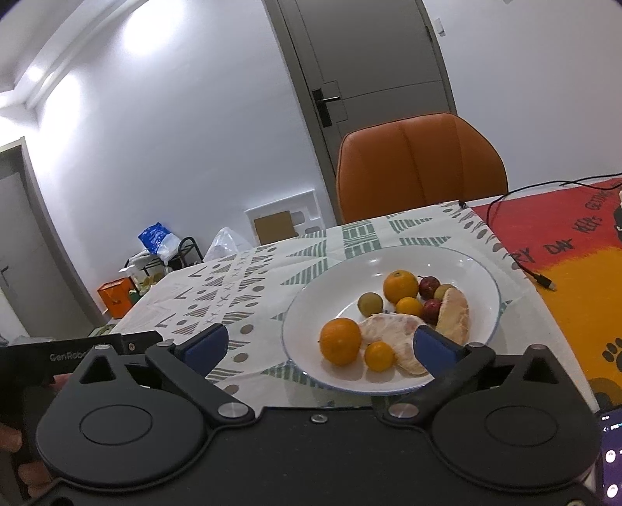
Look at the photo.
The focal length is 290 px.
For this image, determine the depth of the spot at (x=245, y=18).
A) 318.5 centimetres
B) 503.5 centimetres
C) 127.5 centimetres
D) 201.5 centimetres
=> C
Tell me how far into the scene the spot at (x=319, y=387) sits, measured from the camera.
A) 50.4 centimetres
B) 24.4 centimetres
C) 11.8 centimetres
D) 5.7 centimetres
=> B
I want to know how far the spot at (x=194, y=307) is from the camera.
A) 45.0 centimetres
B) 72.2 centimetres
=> A
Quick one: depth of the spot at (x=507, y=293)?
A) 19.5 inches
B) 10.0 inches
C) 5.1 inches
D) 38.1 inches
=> B
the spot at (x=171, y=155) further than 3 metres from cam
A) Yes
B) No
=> B
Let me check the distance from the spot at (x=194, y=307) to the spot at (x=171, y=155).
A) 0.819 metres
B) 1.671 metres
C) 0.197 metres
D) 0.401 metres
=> B
